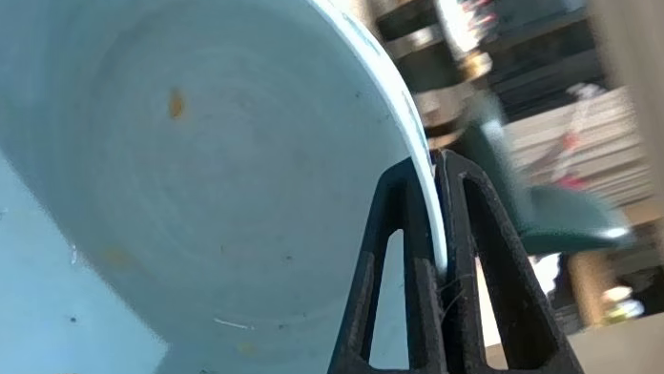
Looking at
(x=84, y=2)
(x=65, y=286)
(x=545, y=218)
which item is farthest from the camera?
(x=545, y=218)

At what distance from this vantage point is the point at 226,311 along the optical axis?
0.166m

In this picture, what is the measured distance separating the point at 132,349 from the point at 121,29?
7.9cm

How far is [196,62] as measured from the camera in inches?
5.60

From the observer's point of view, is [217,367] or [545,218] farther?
[545,218]

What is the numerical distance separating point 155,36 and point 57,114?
0.104 ft

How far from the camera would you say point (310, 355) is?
6.23 inches

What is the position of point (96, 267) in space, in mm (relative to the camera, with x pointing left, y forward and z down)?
(60, 163, 21)

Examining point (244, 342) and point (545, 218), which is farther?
point (545, 218)

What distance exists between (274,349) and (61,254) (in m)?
0.058

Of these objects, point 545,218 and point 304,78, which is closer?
point 304,78

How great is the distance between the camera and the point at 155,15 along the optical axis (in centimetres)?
13.6

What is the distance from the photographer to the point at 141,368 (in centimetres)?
16.0

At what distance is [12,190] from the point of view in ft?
0.495

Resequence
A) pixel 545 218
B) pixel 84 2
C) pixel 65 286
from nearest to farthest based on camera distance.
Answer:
pixel 84 2, pixel 65 286, pixel 545 218

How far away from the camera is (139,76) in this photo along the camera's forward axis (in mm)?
146

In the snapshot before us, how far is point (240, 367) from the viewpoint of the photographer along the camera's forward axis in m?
0.160

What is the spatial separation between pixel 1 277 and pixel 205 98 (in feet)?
0.205

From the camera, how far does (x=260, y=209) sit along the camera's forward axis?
0.157 meters

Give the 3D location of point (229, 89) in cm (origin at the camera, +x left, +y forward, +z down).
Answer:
(2.3, 14.5, -2.2)

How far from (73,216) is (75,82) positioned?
1.36 inches

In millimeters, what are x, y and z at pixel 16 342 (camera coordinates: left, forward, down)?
(72, 147, 36)
